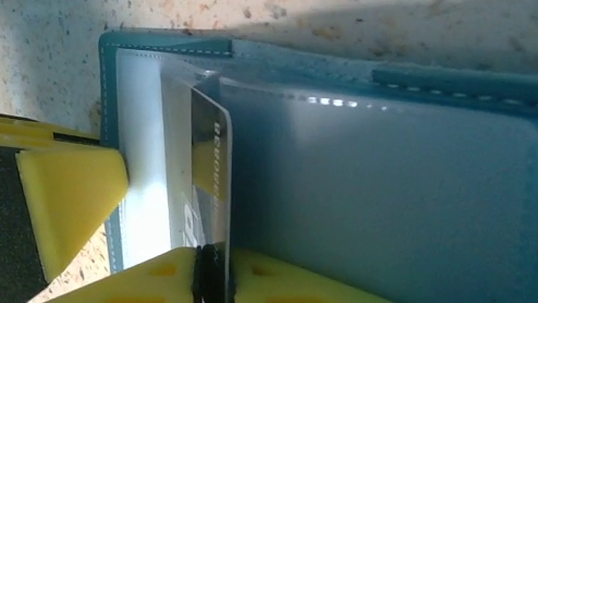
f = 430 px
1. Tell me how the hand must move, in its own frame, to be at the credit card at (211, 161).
left: 0.001 m, up: 0.027 m, forward: 0.002 m
